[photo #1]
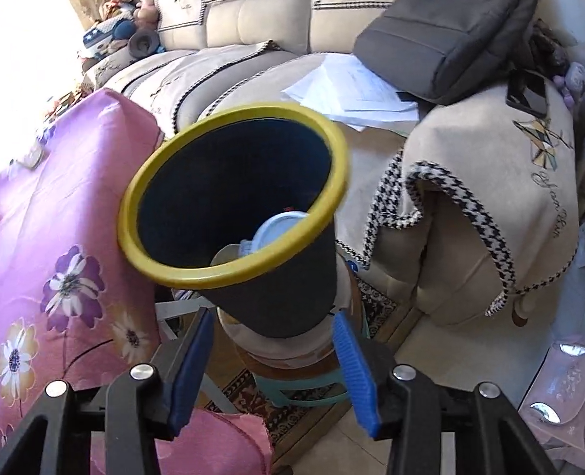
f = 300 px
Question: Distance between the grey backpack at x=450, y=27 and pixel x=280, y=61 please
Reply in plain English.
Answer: 30.4 inches or so.

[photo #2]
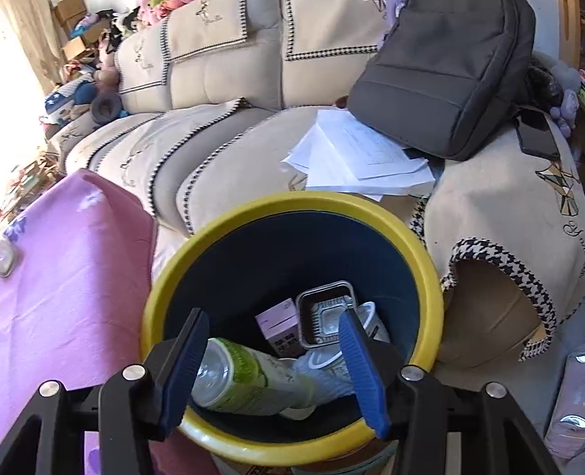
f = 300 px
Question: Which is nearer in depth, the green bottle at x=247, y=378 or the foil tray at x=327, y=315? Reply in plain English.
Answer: The nearer one is the green bottle.

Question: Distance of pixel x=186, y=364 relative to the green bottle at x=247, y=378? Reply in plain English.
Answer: 5.0 inches or so.

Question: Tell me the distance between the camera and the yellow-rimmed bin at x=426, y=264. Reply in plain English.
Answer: About 7.9 inches from the camera.

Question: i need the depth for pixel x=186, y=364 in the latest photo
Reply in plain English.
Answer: Somewhere near 3.4 inches.

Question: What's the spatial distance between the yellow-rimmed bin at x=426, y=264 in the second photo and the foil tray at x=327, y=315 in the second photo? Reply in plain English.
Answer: 6.6 inches

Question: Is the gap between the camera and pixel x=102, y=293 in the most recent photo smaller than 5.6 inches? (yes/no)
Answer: No

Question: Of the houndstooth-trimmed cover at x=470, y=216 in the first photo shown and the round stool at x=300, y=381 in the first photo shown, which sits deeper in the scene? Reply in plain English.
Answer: That's the round stool.

